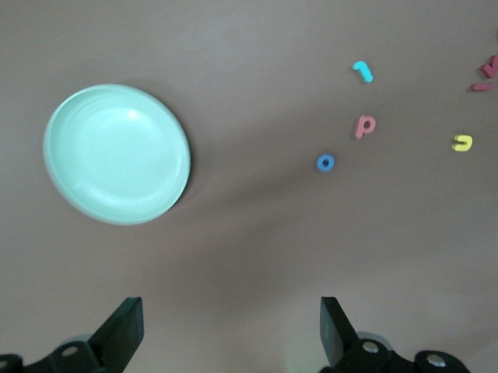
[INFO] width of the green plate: 19.7 cm.
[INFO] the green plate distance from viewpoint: 43.8 cm.
